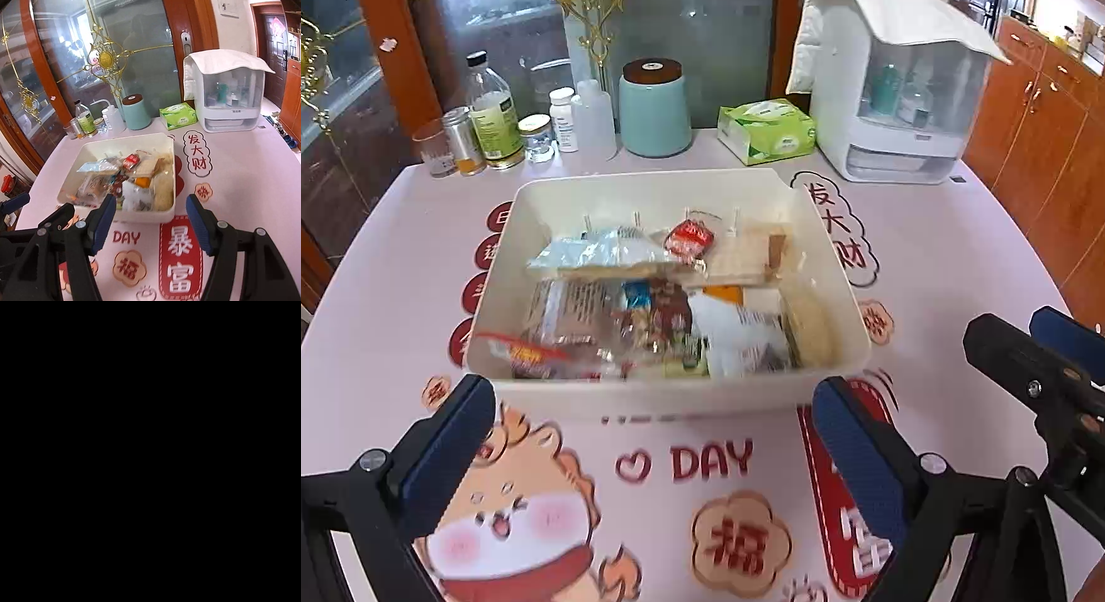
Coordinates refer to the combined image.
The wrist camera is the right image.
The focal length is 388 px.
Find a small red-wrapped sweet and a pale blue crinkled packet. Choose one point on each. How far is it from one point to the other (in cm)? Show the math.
Small red-wrapped sweet: at (688, 238), depth ≈ 39.1 cm
Pale blue crinkled packet: at (589, 250), depth ≈ 33.4 cm
Difference across the image ≈ 9.3 cm
Depth difference = 39.1 - 33.4 = 5.7 cm
Distance = √(difference across the image² + depth difference²) = √(9.3² + 5.7²) = 10.9 cm
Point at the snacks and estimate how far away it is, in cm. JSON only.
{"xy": [652, 310], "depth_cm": 35.0}
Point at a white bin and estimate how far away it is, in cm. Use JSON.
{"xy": [671, 401], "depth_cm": 28.5}
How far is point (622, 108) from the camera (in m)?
0.548
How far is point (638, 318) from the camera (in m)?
0.354
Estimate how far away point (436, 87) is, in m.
0.568
